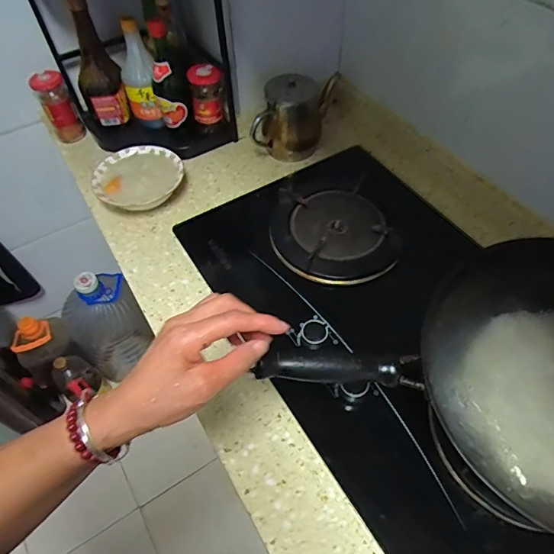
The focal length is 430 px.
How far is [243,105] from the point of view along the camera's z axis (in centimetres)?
94.7

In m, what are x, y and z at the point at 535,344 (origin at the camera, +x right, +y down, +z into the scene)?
(0.314, 0.082, 0.526)

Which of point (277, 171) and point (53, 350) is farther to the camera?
point (53, 350)

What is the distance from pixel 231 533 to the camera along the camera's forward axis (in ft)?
4.047

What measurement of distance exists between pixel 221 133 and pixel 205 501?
1.037 m

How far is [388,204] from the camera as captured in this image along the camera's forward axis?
764 millimetres

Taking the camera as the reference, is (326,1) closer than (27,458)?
No

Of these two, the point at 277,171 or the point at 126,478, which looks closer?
the point at 277,171

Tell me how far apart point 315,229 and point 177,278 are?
0.825 feet

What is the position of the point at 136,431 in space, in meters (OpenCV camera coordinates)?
(-0.108, 0.119, 0.333)

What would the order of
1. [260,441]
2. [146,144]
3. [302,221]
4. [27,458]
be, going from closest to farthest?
[27,458] → [260,441] → [302,221] → [146,144]

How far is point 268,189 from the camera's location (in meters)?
0.876

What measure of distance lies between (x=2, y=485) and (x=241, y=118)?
2.697ft

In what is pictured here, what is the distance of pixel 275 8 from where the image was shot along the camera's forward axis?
2.863 ft

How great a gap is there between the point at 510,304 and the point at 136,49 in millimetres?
853

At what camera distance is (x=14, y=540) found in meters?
0.338

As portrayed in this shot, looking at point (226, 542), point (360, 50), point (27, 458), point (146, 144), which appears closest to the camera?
point (27, 458)

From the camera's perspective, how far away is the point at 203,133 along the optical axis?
928 mm

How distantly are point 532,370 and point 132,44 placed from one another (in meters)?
0.919

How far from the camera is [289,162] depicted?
917mm

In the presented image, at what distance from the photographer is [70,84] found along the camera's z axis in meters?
0.921

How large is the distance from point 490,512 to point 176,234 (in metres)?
0.634

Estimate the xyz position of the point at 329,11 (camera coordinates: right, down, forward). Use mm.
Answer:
(113, -571, 933)
